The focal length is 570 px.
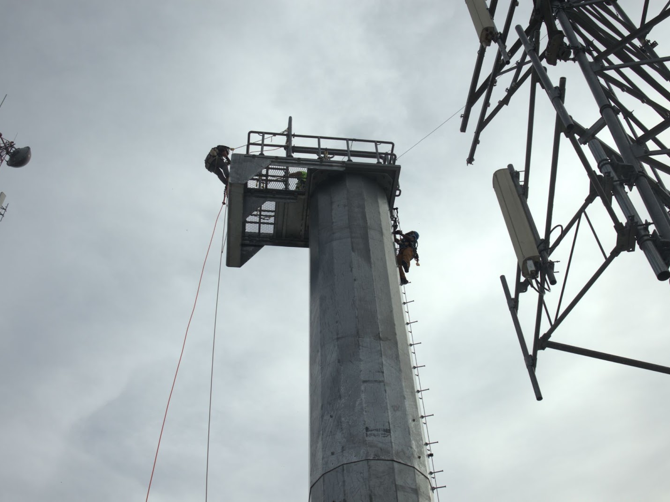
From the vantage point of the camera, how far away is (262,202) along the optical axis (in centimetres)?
1715

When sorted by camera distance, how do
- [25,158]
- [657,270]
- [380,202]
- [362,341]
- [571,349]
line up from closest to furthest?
[657,270]
[571,349]
[362,341]
[380,202]
[25,158]

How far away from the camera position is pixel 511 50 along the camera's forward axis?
36.9 feet

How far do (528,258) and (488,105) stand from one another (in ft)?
12.2

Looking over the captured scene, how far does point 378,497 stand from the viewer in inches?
430

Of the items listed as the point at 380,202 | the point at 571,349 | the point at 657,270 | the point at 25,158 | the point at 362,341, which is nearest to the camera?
the point at 657,270

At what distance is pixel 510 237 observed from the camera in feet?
34.1

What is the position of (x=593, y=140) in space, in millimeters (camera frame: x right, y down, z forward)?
(3622, -1549, 7931)

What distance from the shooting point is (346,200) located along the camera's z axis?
16.0 metres

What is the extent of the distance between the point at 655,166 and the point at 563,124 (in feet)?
5.19

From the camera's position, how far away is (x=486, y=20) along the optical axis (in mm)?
11329

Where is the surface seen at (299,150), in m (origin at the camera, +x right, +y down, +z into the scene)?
(-1.09, -3.06, 17.18)

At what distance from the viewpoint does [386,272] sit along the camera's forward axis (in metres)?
14.7

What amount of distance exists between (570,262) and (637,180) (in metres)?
1.96

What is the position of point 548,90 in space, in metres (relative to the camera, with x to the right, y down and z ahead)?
(3.33, -2.52, 8.83)

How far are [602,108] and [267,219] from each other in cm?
1190

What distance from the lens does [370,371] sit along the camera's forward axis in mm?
12567

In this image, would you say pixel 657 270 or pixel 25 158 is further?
pixel 25 158

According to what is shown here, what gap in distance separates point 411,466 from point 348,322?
11.5 feet

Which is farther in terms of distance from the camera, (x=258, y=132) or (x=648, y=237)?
(x=258, y=132)

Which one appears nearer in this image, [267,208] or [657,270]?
[657,270]

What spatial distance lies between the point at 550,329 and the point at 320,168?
929 cm

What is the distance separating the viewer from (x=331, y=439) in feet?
39.0
